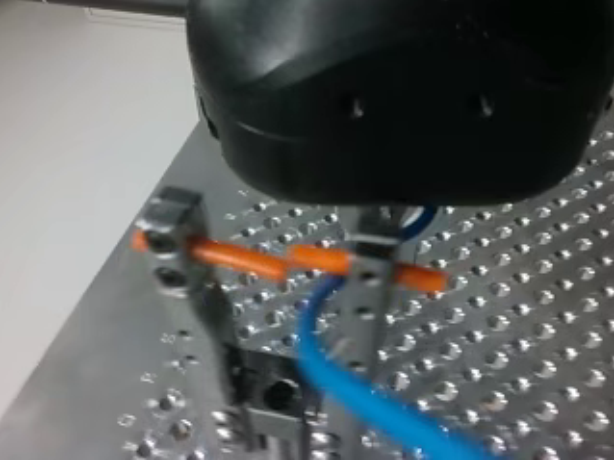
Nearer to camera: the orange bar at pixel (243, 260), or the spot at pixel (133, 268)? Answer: The orange bar at pixel (243, 260) is the nearer one.
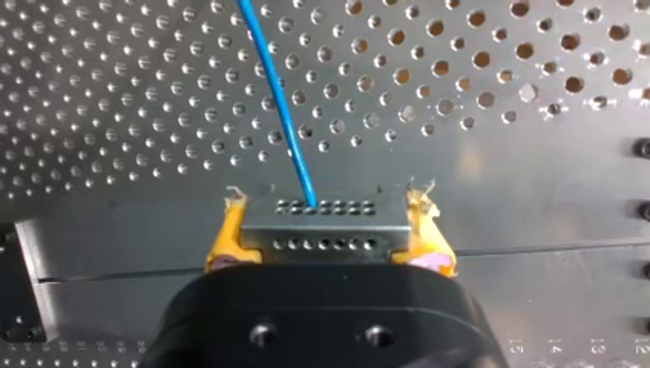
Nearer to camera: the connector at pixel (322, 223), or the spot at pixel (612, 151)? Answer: The connector at pixel (322, 223) is the nearer one.
